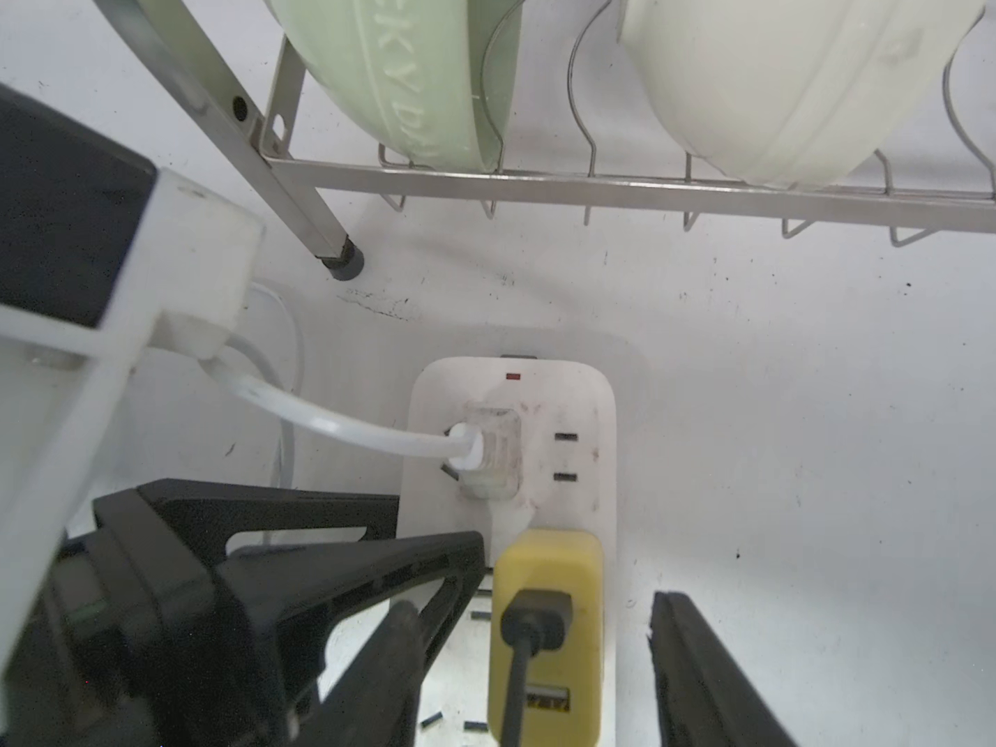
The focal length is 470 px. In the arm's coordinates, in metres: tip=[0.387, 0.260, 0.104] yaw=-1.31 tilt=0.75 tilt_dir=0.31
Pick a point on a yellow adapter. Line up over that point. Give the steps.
Yellow adapter: pixel (569, 566)
Where the gripper would land: (508, 577)
Error right in the picture ≈ 0.018 m
Error up in the picture ≈ 0.004 m
Picture right, in the arm's axes = (cos(yaw), sin(yaw)) = (cos(-1.31), sin(-1.31)) = (0.258, -0.966)
Picture up, in the arm's axes = (-sin(yaw), cos(yaw)) = (0.966, 0.258)
Move = error right × picture right + error up × picture up = 0.018 × (0.258, -0.966) + 0.004 × (0.966, 0.258) = (0.009, -0.016) m
Target = tip + move = (0.387, 0.260) + (0.009, -0.016) = (0.396, 0.244) m
Distance to move = √(0.009² + (-0.016)²) = 0.018 m
Lined up to begin with (within 0.02 m)? 0.018 < 0.02, so yes
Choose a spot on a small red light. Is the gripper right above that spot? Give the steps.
Small red light: pixel (512, 376)
Where the gripper would land: (508, 577)
Error right in the picture ≈ 0.003 m
Error up in the picture ≈ 0.061 m
Picture right, in the arm's axes = (cos(yaw), sin(yaw)) = (cos(-1.31), sin(-1.31)) = (0.258, -0.966)
Picture up, in the arm's axes = (-sin(yaw), cos(yaw)) = (0.966, 0.258)
Move = error right × picture right + error up × picture up = 0.003 × (0.258, -0.966) + 0.061 × (0.966, 0.258) = (0.060, 0.013) m
Target = tip + move = (0.387, 0.260) + (0.060, 0.013) = (0.447, 0.273) m
Distance to move = √(0.060² + 0.013²) = 0.061 m
Lined up (within 0.02 m)? 0.061 ≥ 0.02, so no
